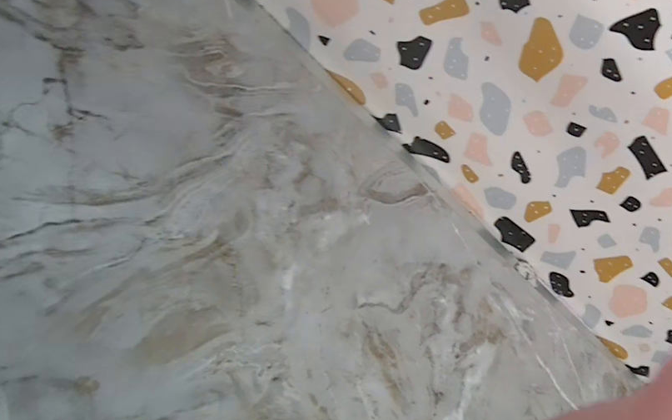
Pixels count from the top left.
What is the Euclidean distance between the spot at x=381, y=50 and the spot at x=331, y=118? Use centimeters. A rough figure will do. 8 cm
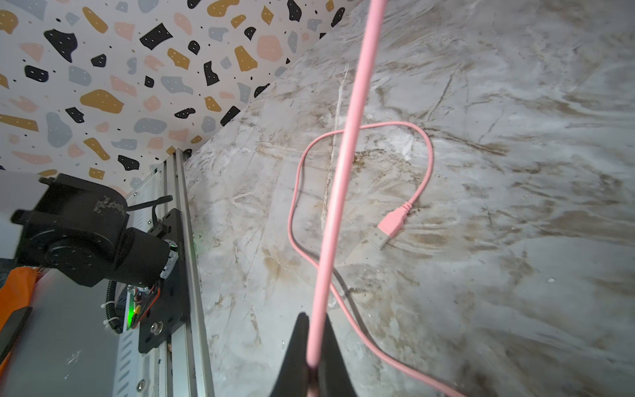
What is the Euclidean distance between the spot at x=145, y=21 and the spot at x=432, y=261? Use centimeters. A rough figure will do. 58 cm
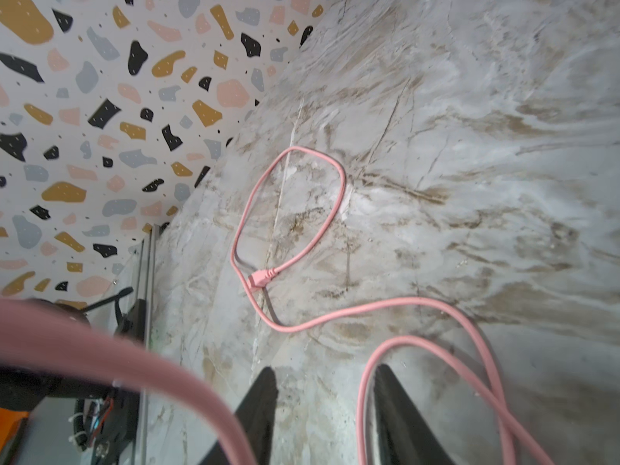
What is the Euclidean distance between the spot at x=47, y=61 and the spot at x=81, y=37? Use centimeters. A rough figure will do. 6 cm
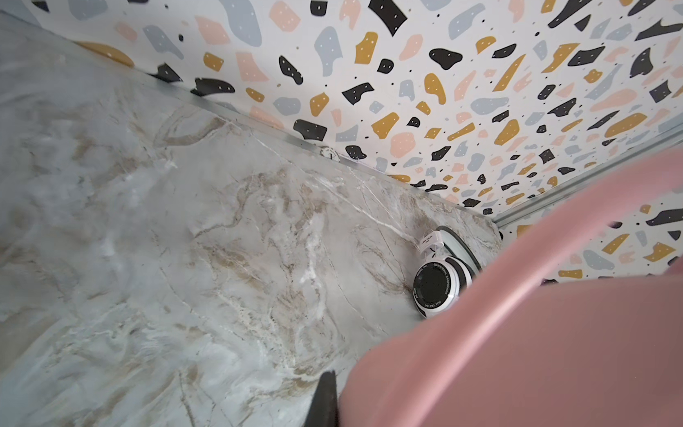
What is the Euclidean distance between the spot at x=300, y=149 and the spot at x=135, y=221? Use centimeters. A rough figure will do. 24 cm
